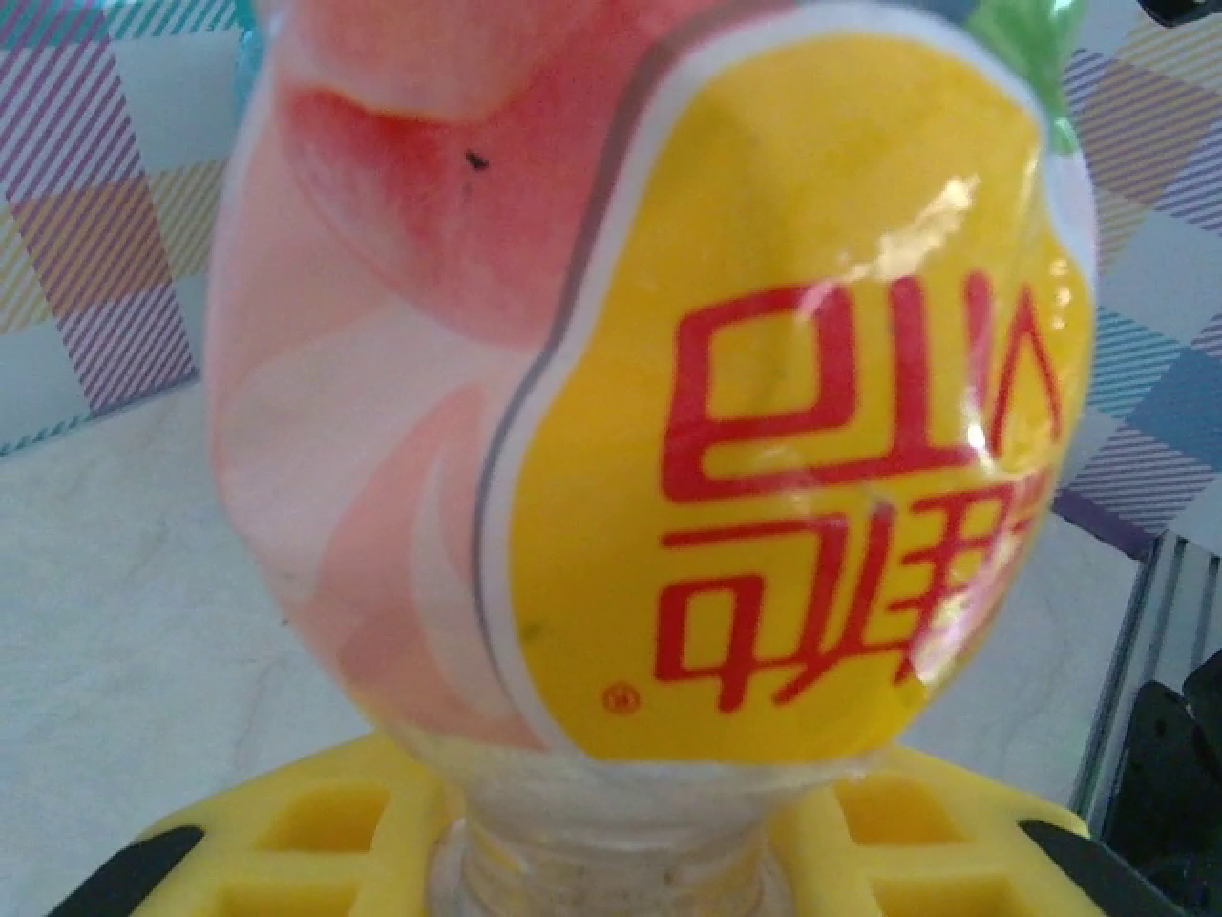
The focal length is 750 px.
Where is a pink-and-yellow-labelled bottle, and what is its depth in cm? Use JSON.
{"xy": [652, 329], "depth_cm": 5.0}
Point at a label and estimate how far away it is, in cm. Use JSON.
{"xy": [783, 440], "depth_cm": 5.0}
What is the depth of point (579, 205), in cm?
5.0
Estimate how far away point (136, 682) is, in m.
0.439
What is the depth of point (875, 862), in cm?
5.7
